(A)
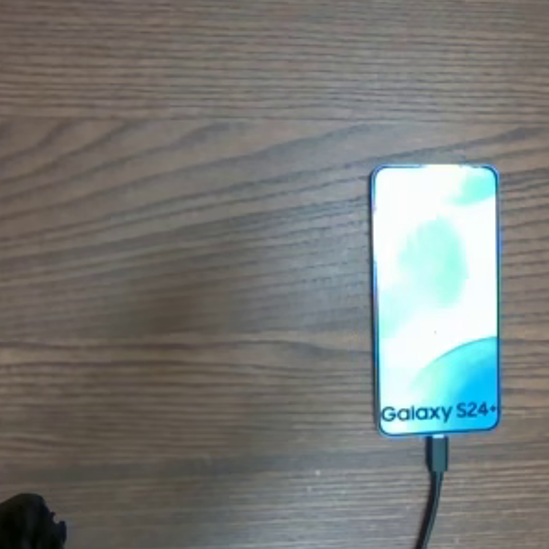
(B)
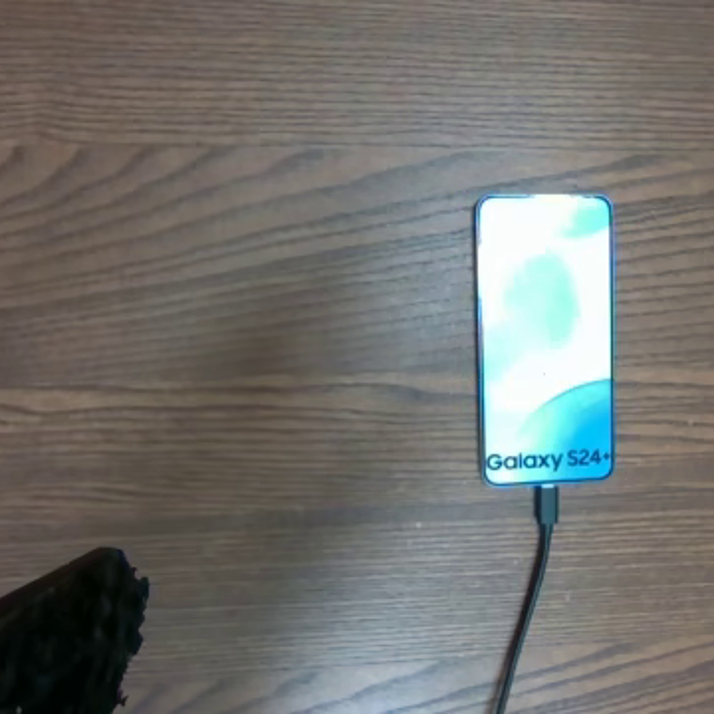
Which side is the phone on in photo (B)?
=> Right
